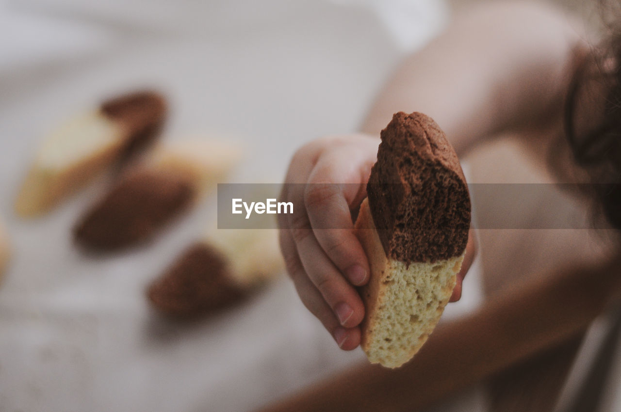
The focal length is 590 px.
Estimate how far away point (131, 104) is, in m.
0.282
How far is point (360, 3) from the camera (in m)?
0.349
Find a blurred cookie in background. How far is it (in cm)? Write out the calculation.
Position in the image: (155, 193)
Edge pixels: (78, 244), (232, 143)
Size in pixels = √((232 − 78)² + (244 − 143)²) = 184 px
Real size ≈ 8.0 cm
Depth = focal length × real size / size in pixels = 590 × 8.0 / 184 = 25.7 cm
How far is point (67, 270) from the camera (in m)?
0.235
